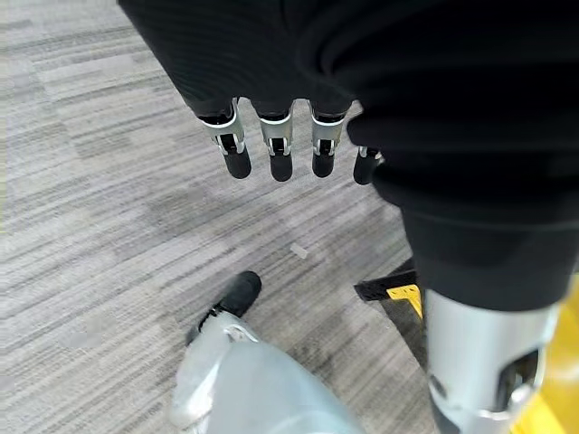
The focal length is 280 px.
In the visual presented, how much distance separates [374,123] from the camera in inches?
2.38

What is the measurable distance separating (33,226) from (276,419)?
23.72 inches

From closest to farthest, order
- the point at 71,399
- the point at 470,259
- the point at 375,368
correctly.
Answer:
1. the point at 470,259
2. the point at 71,399
3. the point at 375,368

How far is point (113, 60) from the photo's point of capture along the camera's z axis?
0.657 metres

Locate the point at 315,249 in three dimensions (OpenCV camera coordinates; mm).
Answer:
(47, 37, 677)

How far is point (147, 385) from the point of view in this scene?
505mm

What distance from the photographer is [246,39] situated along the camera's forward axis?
0.066 metres

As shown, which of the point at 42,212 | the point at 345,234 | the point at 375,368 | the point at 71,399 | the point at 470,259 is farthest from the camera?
the point at 345,234

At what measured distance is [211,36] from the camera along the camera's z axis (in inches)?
2.60

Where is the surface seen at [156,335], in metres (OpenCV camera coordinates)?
(-0.259, 0.190, 0.529)

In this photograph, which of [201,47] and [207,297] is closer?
[201,47]

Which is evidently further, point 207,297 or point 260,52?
point 207,297

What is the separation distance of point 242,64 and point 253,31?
12mm

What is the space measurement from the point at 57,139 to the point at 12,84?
0.510 feet

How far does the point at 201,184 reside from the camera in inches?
24.99

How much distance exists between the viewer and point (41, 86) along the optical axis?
1.936 feet

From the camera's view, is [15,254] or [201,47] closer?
[201,47]

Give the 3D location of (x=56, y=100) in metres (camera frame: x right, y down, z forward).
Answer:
(-0.501, -0.279, 0.591)

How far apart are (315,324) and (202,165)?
0.441m

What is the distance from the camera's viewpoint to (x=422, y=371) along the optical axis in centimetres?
67.2

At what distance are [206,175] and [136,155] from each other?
148 millimetres

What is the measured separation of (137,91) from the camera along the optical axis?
653mm

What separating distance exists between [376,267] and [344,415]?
0.563 m
